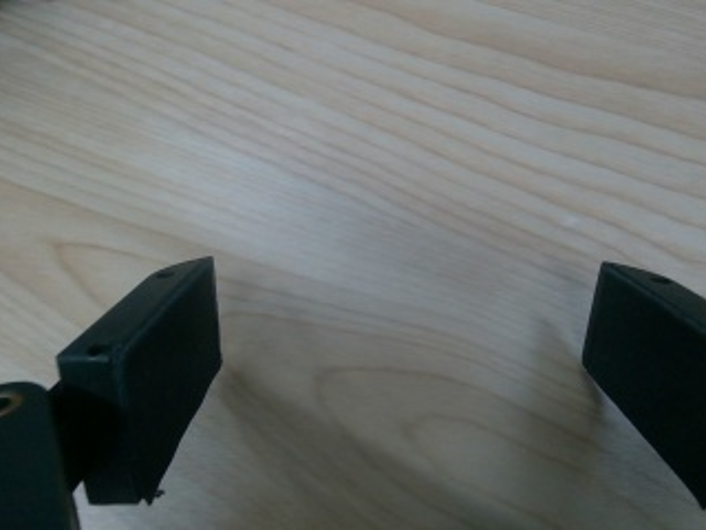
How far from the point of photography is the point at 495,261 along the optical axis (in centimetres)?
11.9

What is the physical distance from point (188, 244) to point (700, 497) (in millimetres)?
115

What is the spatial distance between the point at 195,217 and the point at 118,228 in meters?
0.02

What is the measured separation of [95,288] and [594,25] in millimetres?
166

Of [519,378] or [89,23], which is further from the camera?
[89,23]

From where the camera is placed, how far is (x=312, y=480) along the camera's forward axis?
0.331 ft

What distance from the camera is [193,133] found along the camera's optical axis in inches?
5.47

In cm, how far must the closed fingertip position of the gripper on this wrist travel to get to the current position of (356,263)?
1.3

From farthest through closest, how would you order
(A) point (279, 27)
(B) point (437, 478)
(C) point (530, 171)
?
1. (A) point (279, 27)
2. (C) point (530, 171)
3. (B) point (437, 478)

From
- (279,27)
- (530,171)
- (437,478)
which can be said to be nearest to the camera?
(437,478)

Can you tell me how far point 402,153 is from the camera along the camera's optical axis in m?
0.13

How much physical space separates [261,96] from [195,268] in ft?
0.25

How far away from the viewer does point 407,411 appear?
106 millimetres

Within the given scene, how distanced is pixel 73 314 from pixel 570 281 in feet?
0.40

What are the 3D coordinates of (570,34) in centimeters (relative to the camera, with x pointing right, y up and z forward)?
(6.8, 7.2, 14.9)

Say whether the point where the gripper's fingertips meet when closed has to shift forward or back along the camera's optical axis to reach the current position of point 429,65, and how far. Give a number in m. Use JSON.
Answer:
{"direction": "forward", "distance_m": 0.033}

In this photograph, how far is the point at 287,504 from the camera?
9.9 cm

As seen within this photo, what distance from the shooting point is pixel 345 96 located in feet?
0.47

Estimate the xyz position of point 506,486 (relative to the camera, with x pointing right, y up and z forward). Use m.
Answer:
(0.032, -0.046, 0.099)

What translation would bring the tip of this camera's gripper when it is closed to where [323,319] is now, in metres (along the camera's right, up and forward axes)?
(-0.016, -0.007, 0.003)

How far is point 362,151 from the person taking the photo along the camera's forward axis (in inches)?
5.28

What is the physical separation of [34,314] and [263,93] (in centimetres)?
8.6

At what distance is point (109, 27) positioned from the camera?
6.21 inches

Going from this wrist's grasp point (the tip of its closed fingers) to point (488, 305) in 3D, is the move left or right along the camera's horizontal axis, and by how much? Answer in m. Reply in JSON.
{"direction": "right", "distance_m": 0.023}

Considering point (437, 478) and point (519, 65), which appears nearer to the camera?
point (437, 478)

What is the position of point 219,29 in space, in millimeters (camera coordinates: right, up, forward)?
(-43, 76, 155)
